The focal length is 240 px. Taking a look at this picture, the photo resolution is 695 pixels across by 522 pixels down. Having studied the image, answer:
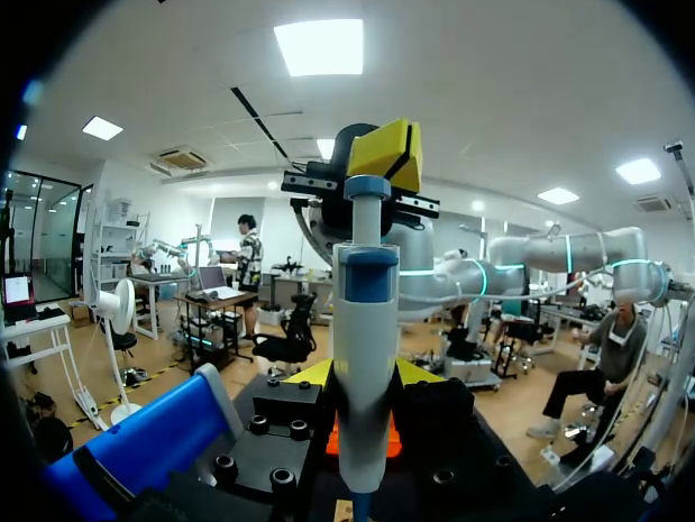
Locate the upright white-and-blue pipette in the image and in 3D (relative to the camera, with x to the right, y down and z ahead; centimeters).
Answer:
(364,316), at (0.6, 2.0, 8.4)

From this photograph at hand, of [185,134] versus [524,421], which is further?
[185,134]

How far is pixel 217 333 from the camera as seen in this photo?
2.243 meters

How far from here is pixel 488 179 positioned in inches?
123.92

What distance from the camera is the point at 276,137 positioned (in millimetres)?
2663

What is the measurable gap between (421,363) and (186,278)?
280.0 cm

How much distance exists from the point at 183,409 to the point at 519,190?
4583 millimetres

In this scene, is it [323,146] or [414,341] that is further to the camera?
[414,341]

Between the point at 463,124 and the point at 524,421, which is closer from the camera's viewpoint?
the point at 524,421

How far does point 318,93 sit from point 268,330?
311.8cm

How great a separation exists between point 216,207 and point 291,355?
210.21 inches

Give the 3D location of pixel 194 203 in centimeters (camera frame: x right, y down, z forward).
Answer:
(-390.2, -148.7, 505.5)

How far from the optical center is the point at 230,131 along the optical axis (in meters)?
2.403

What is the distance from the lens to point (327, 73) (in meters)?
1.439

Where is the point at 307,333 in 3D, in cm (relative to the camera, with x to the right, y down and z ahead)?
(-38.0, 67.3, 211.9)

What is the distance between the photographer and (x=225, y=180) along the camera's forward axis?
12.879 ft

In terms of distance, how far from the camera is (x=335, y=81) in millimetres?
1589

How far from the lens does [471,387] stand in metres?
1.892
